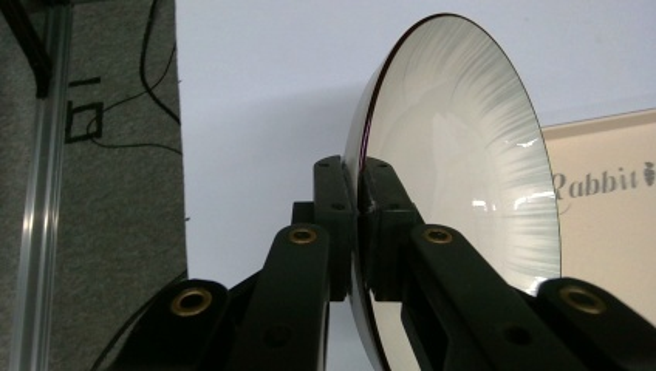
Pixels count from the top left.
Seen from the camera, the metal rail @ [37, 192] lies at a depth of 36 inches.
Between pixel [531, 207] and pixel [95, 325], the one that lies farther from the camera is pixel [95, 325].
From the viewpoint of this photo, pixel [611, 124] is 11 inches away.
